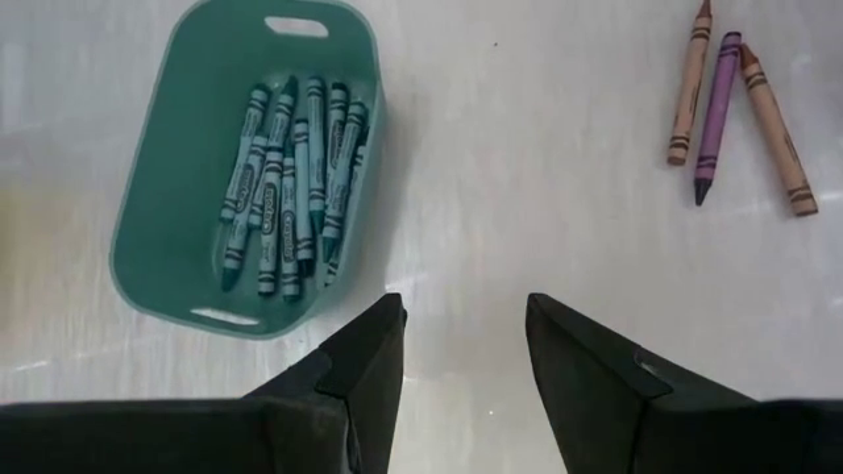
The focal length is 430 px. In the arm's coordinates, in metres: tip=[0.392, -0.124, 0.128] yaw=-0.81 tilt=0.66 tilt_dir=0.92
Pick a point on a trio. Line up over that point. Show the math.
Trio: pixel (725, 105)
Spot straight below the gripper: (473, 344)
Error right in the image ~ 0.133 m
Error up in the image ~ 0.115 m
Image right, in the arm's axes = (cos(yaw), sin(yaw)) = (cos(-0.81), sin(-0.81)) = (0.689, -0.724)
Image up, in the arm's axes = (-sin(yaw), cos(yaw)) = (0.724, 0.689)
Move = error right * image right + error up * image up = 0.133 * (0.689, -0.724) + 0.115 * (0.724, 0.689) = (0.175, -0.017) m
Goal = tip + move = (0.392, -0.124) + (0.175, -0.017) = (0.567, -0.141) m
Length of the move = sqrt(0.175**2 + (-0.017)**2) = 0.176 m
Already lined up (within 0.02 m)? 0.176 >= 0.02, so no
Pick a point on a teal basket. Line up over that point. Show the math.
Teal basket: pixel (173, 224)
Spot straight below the gripper: (473, 344)
Error right in the image ~ -0.152 m
Error up in the image ~ 0.059 m
Image right, in the arm's axes = (cos(yaw), sin(yaw)) = (cos(-0.81), sin(-0.81)) = (0.689, -0.724)
Image up, in the arm's axes = (-sin(yaw), cos(yaw)) = (0.724, 0.689)
Move = error right * image right + error up * image up = -0.152 * (0.689, -0.724) + 0.059 * (0.724, 0.689) = (-0.062, 0.151) m
Goal = tip + move = (0.392, -0.124) + (-0.062, 0.151) = (0.330, 0.027) m
Length of the move = sqrt((-0.062)**2 + 0.151**2) = 0.163 m
Already lined up (within 0.02 m)? 0.163 >= 0.02, so no
